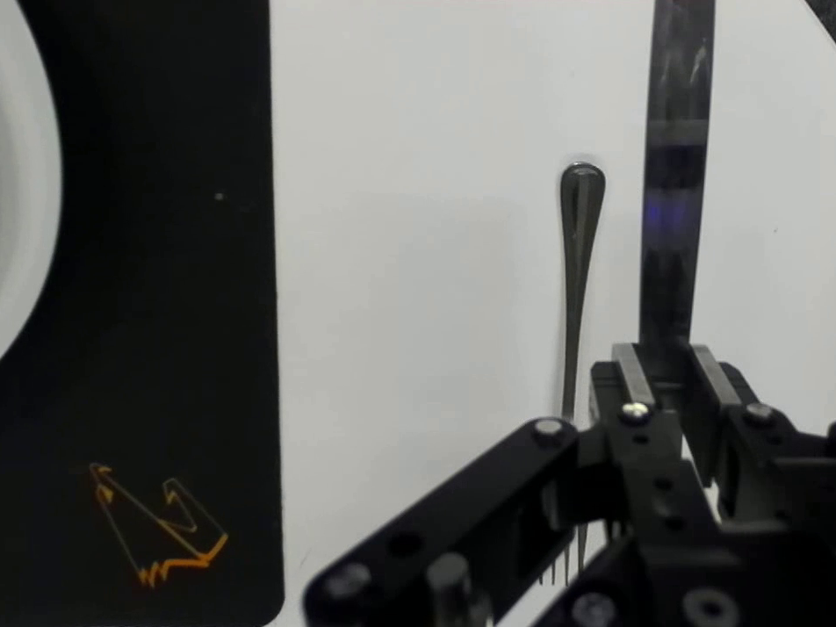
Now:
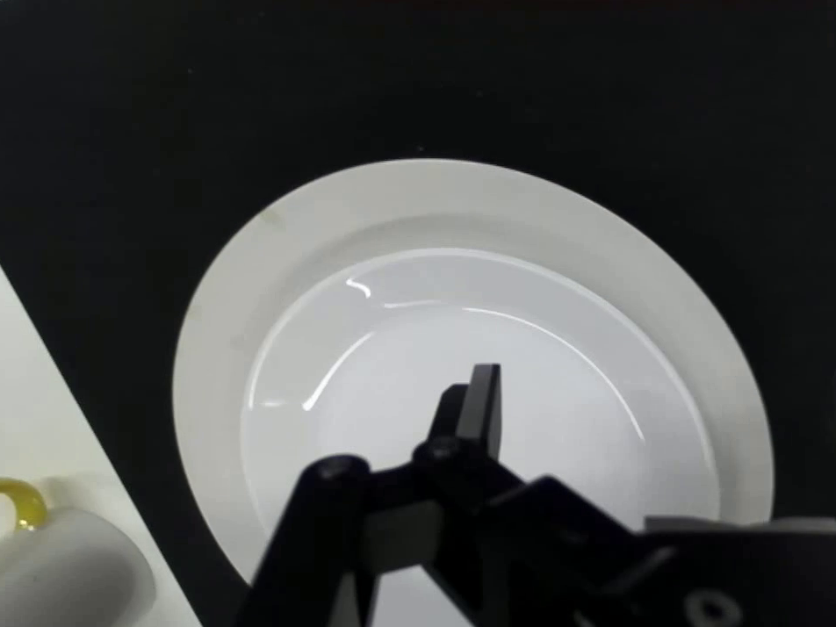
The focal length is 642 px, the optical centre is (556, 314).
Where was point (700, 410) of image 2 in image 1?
out of view
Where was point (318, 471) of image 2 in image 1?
on the gripper
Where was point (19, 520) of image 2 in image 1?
out of view
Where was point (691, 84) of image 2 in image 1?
out of view
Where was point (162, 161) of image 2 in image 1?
out of view
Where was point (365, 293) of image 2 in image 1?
out of view
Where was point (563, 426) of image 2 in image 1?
out of view
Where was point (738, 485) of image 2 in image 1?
[18, 215]
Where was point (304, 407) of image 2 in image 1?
out of view
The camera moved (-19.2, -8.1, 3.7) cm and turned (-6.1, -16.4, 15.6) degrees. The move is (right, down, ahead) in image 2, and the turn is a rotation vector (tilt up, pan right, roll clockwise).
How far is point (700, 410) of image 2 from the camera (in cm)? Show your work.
Same point in image 1: out of view, so can't triangulate
Depth by eye ≈ 22.6 cm
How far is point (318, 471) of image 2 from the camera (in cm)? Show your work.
Same point in image 1: it moves with the camera, so can't triangulate
Depth by eye ≈ 10.3 cm
